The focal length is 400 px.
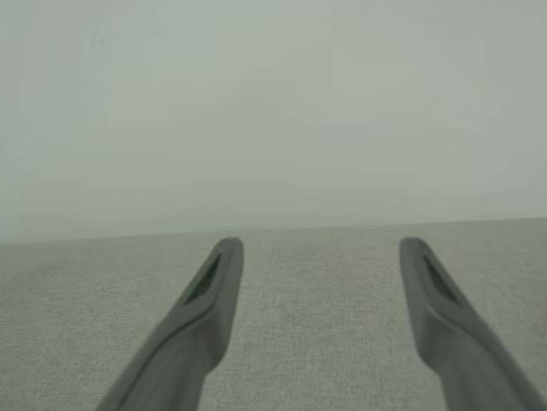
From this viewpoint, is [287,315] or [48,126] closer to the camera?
[287,315]

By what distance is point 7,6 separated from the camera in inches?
26.97

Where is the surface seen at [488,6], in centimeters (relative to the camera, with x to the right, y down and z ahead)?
(30.5, -28.4, 54.5)

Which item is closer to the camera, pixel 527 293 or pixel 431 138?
pixel 527 293

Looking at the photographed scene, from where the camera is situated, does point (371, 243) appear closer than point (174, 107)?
Yes

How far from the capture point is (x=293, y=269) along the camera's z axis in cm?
40.4

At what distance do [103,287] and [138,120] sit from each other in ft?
1.21

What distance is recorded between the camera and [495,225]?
451mm

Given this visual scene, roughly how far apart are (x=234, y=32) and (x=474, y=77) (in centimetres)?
36.9

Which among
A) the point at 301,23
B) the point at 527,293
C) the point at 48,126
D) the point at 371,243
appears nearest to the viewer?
the point at 527,293

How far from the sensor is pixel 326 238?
0.47m

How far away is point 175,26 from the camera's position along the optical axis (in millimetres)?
643

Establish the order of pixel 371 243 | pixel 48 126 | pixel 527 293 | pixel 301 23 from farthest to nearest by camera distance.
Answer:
1. pixel 48 126
2. pixel 301 23
3. pixel 371 243
4. pixel 527 293

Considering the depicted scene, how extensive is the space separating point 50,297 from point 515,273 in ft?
1.50

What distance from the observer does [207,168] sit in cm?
71.4

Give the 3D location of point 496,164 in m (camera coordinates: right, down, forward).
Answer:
(0.360, -0.067, 0.615)

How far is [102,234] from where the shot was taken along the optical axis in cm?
81.2

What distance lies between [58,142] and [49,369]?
0.54 m

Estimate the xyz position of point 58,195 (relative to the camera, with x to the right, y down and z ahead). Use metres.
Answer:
(-0.406, -0.018, 0.798)

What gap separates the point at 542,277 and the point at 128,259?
17.44 inches

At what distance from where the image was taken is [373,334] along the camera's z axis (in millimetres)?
293

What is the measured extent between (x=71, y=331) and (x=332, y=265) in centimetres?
24.3

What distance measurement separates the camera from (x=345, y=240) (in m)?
0.46
